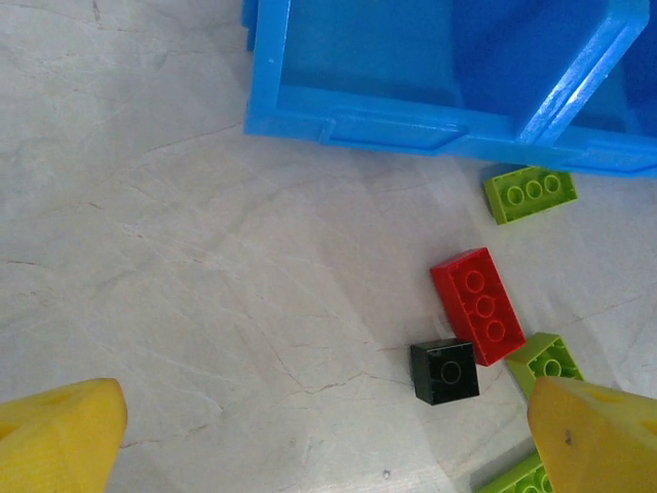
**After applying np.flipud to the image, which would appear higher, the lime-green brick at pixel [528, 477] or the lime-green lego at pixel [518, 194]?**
The lime-green brick.

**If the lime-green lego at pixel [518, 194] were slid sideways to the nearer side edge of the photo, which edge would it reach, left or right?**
Right.

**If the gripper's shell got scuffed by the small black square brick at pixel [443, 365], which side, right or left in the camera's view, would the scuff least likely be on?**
Left.

